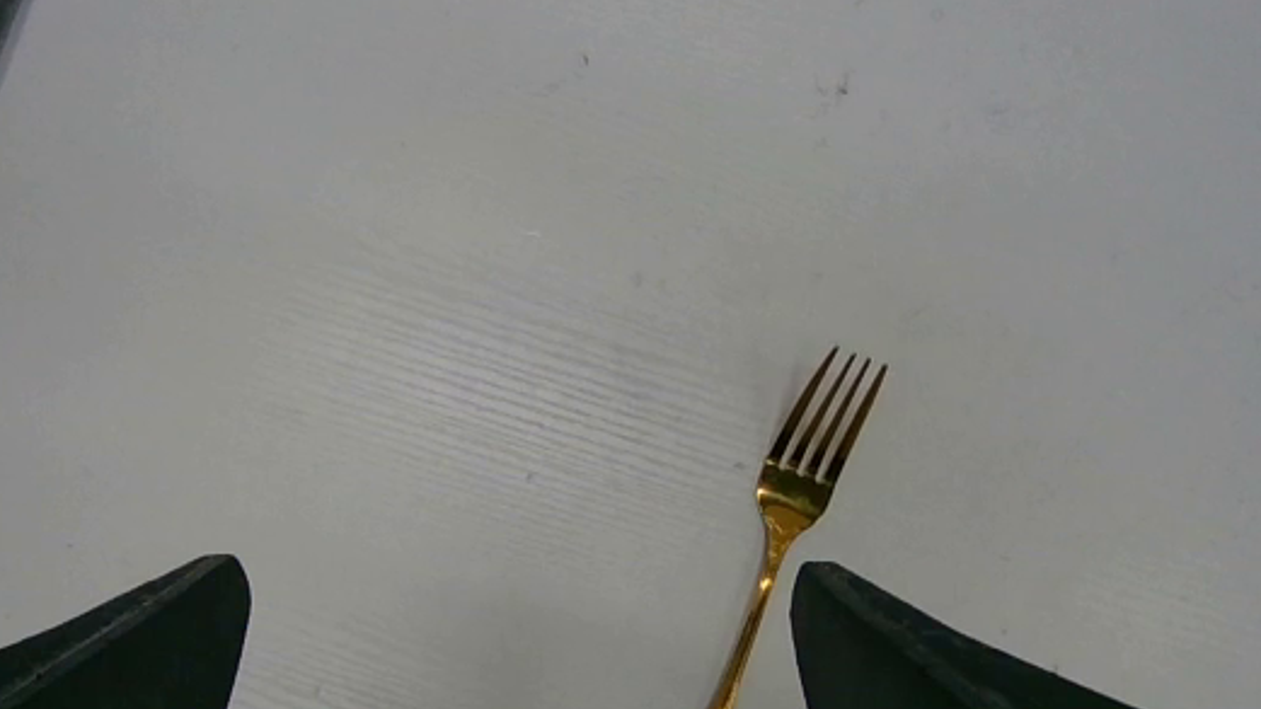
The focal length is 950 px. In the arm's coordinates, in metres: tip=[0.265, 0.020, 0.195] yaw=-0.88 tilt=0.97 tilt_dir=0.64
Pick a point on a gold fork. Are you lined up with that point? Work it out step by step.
Gold fork: at (797, 477)
Where the gripper would land if lowered straight down: (502, 565)
Error right in the picture ≈ 0.104 m
Error up in the picture ≈ 0.031 m
Picture right, in the arm's axes = (cos(yaw), sin(yaw)) = (cos(-0.88), sin(-0.88)) = (0.637, -0.771)
Picture up, in the arm's axes = (-sin(yaw), cos(yaw)) = (0.771, 0.637)
Move = error right × picture right + error up × picture up = 0.104 × (0.637, -0.771) + 0.031 × (0.771, 0.637) = (0.090, -0.060) m
Target = tip + move = (0.265, 0.020) + (0.090, -0.060) = (0.355, -0.040) m
Distance to move = √(0.090² + (-0.060)²) = 0.108 m
Lined up (within 0.02 m)? 0.108 ≥ 0.02, so no
